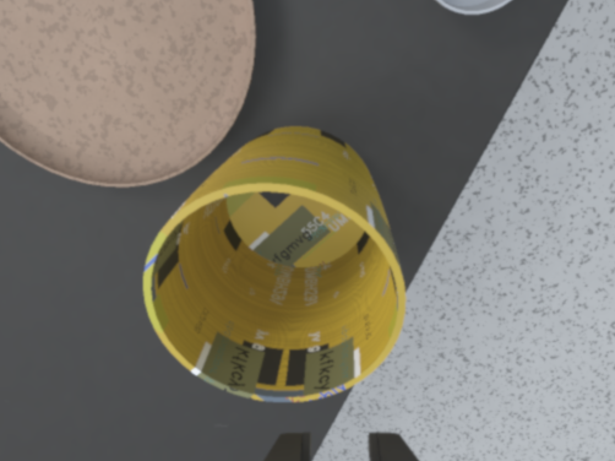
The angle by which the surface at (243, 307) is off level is 87 deg.
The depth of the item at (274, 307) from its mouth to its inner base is 8.8 centimeters.
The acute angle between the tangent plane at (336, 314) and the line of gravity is 3 deg.
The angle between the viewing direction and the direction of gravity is 26 deg.
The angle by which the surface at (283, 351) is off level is 88 deg.
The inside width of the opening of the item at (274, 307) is 8.2 centimeters.
